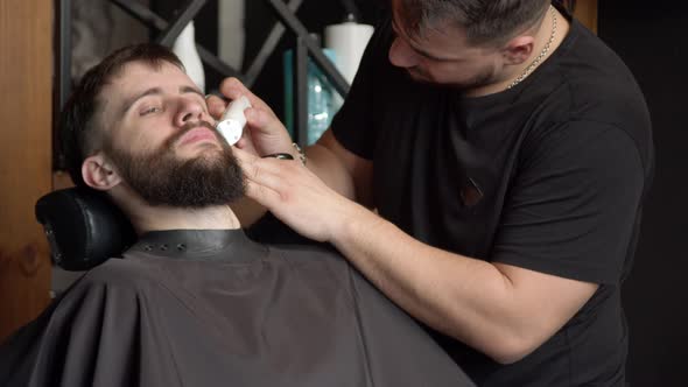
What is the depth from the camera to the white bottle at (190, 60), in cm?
221.1
